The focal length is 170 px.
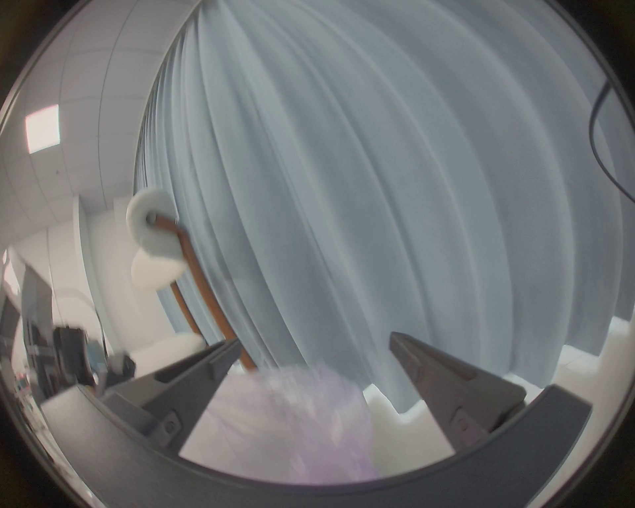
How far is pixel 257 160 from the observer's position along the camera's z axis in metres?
0.39

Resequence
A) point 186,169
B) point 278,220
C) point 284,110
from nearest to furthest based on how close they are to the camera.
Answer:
point 284,110
point 278,220
point 186,169

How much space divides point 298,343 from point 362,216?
35.3 centimetres

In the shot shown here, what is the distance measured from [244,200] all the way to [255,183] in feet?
0.17

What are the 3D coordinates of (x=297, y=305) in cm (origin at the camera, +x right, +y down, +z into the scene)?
(-4.7, 12.4, 41.1)

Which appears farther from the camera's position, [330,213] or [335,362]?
[335,362]

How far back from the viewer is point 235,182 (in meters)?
0.38

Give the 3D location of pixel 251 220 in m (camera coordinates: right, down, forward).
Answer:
(-0.157, -0.083, 0.393)

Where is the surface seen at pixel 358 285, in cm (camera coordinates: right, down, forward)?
(7.7, 5.8, 31.6)

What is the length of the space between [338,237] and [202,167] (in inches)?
20.64

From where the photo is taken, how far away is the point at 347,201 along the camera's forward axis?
0.29 m

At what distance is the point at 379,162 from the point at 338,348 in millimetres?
452

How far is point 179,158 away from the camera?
1.774 ft

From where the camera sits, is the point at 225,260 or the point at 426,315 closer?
the point at 426,315

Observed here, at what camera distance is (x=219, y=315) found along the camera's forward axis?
13.14 inches

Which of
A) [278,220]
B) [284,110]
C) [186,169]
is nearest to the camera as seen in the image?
[284,110]

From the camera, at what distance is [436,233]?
241 millimetres

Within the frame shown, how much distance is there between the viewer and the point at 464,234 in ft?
0.64

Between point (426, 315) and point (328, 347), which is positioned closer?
point (426, 315)

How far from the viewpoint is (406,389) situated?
327 mm

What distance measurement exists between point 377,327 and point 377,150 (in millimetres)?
344

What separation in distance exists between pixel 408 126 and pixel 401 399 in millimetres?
587

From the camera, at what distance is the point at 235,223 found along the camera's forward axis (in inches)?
18.39
